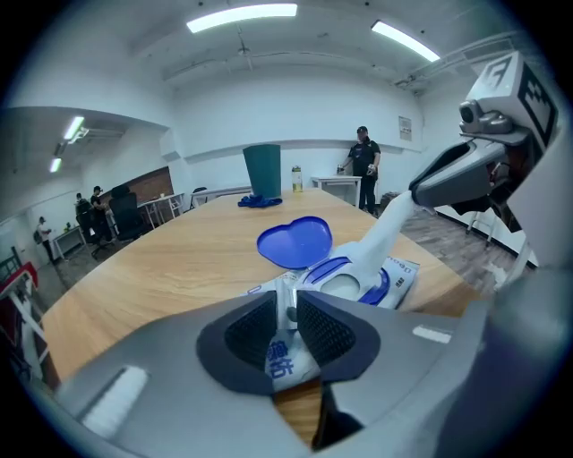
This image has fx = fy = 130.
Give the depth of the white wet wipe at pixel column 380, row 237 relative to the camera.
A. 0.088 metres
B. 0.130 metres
B
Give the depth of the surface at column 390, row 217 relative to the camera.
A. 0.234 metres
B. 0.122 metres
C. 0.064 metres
B
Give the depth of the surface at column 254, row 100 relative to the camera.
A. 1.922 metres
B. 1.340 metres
A
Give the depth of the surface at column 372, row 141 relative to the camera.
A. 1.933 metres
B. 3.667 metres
A
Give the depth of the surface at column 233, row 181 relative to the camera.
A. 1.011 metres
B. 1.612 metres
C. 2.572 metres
C
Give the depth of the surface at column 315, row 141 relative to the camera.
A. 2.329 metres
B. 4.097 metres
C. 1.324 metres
A
